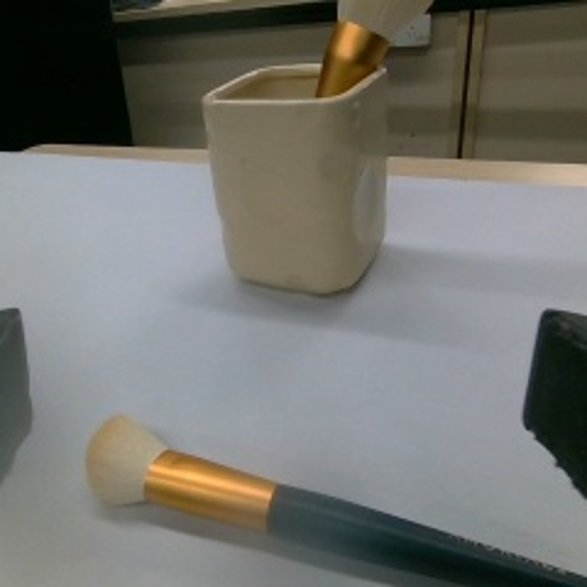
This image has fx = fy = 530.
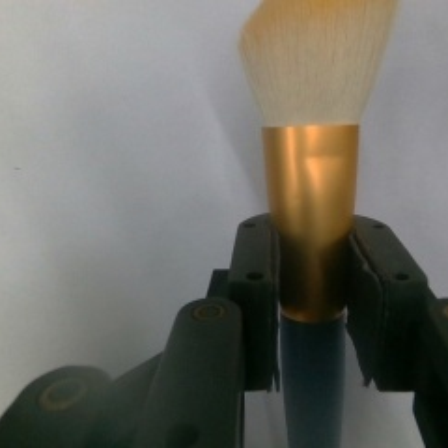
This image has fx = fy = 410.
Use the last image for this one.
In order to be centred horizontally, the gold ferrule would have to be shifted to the left.
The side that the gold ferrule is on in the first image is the left.
